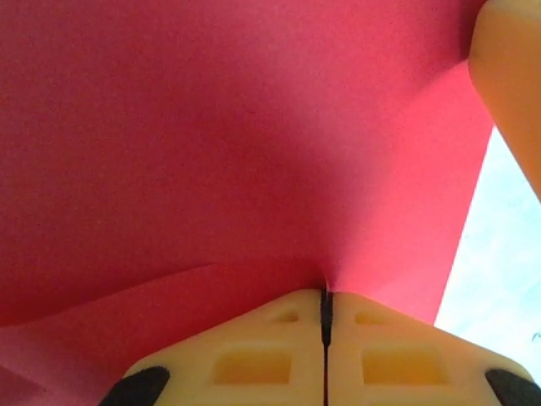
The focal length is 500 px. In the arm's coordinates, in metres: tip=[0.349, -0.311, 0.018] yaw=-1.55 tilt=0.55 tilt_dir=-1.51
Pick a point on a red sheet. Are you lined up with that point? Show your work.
Red sheet: pixel (203, 109)
Going straight down, the gripper lands at: (319, 306)
Error right in the picture ~ -0.019 m
Error up in the picture ~ 0.045 m
Picture right, in the arm's axes = (cos(yaw), sin(yaw)) = (cos(-1.55), sin(-1.55)) = (0.021, -1.000)
Picture up, in the arm's axes = (-sin(yaw), cos(yaw)) = (1.000, 0.021)
Move = error right * picture right + error up * picture up = -0.019 * (0.021, -1.000) + 0.045 * (1.000, 0.021) = (0.045, 0.020) m
Target = tip + move = (0.349, -0.311) + (0.045, 0.020) = (0.394, -0.291) m
Length of the move = sqrt(0.045**2 + 0.020**2) = 0.049 m
Lined up (within 0.02 m)? 0.049 >= 0.02, so no
